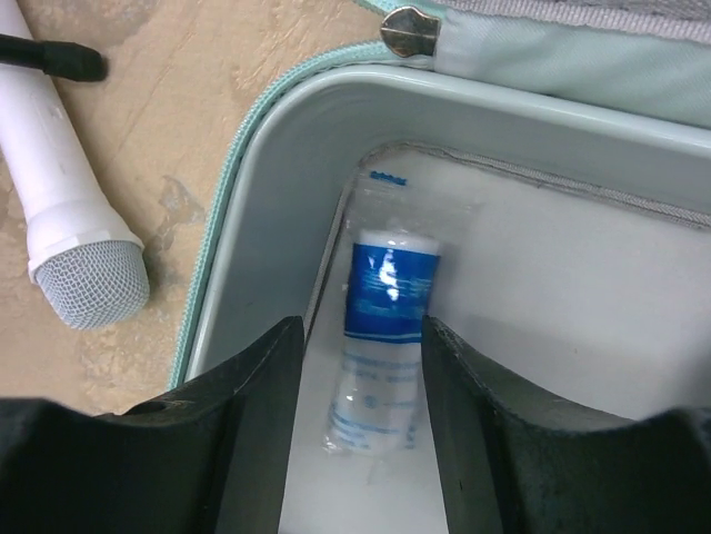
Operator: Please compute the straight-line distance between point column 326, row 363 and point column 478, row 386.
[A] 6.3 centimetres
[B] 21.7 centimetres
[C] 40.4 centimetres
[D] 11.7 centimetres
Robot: D
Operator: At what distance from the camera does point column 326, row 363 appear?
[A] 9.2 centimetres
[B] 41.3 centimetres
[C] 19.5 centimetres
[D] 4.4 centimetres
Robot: C
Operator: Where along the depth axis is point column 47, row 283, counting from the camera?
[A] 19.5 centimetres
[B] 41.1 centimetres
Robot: A
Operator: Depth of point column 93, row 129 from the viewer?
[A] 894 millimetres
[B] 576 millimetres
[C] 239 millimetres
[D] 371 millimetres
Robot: C
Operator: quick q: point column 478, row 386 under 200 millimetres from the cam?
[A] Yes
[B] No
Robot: A
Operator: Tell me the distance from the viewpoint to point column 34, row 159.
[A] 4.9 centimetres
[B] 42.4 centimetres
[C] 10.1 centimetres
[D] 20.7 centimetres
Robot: D
